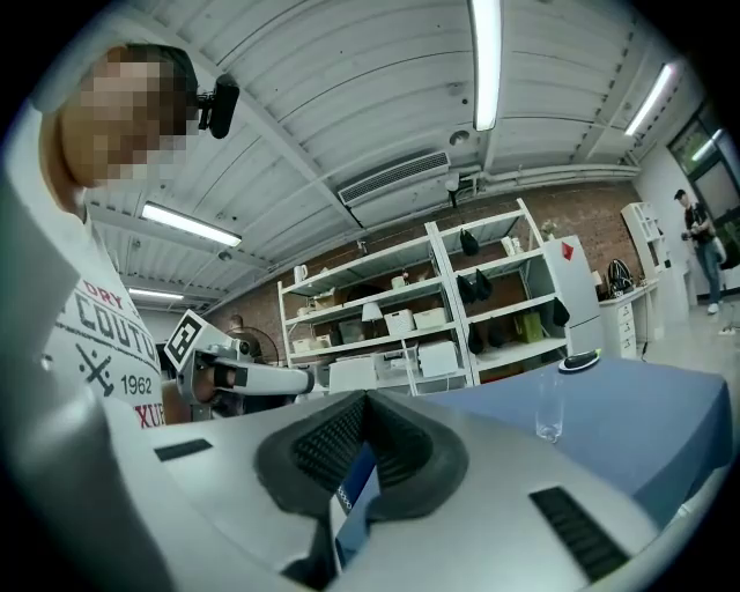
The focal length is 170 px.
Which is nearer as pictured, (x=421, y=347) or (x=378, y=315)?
(x=421, y=347)

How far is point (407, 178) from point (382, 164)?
1.204 ft

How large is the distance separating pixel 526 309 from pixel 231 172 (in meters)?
3.47

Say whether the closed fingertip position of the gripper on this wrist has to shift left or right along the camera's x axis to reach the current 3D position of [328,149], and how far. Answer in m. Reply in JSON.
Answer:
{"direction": "left", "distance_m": 0.400}

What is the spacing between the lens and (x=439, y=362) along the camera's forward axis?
133.7 cm

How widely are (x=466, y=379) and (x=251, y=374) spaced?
1.60 m

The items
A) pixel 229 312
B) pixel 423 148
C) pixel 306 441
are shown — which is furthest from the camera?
pixel 229 312

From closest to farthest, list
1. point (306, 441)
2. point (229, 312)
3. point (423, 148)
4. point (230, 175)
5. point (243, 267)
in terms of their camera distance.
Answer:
point (306, 441), point (230, 175), point (423, 148), point (243, 267), point (229, 312)

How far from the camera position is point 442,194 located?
1898mm

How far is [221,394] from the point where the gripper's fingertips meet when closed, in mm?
183

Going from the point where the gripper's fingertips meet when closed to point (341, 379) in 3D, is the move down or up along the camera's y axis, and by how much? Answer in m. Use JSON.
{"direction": "down", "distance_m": 0.633}

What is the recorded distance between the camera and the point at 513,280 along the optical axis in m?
1.73

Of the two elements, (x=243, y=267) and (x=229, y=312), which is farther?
(x=229, y=312)

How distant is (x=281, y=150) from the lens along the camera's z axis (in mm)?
1093

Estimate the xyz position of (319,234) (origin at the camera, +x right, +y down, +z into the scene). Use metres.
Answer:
(-0.836, -1.127, 2.716)

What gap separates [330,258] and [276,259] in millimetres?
1286

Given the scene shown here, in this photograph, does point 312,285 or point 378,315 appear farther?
point 312,285

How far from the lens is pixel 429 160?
1.46 m

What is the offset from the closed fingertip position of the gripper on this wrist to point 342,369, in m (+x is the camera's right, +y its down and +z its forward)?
(-0.237, 0.549, 1.382)

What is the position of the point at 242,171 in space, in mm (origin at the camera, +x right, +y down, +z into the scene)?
(-1288, -1315, 1272)

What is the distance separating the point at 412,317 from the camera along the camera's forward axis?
172.9 cm

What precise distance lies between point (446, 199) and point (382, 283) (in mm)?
1434

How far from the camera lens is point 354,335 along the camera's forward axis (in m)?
1.78

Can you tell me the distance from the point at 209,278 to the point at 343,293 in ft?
10.63

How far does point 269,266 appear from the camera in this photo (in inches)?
116.44

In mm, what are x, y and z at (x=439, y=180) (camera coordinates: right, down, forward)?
(789, -1373, 1661)

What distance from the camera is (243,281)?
333.0cm
